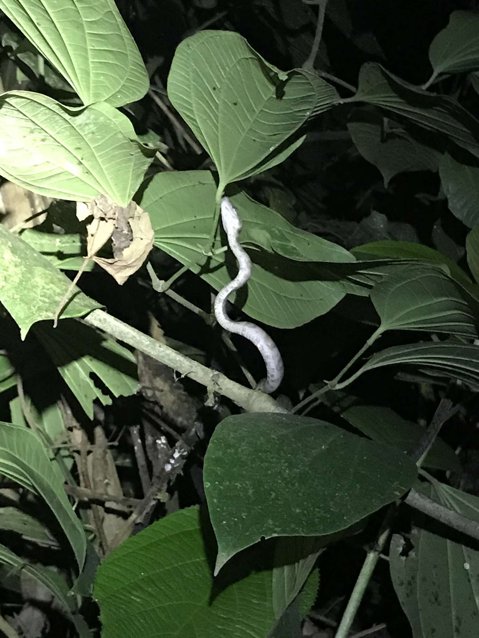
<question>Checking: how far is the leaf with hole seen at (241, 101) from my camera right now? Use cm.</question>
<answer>About 58.0 cm from the camera.</answer>
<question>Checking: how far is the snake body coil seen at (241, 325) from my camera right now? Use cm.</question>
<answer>About 74.7 cm from the camera.</answer>
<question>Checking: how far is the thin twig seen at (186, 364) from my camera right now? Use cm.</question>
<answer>About 64.0 cm from the camera.</answer>
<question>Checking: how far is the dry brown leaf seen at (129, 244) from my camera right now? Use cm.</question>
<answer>About 62.1 cm from the camera.</answer>
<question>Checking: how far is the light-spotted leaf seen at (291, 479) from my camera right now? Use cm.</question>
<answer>About 50.3 cm from the camera.</answer>
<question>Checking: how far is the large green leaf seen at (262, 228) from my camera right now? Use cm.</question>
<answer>About 66.4 cm from the camera.</answer>
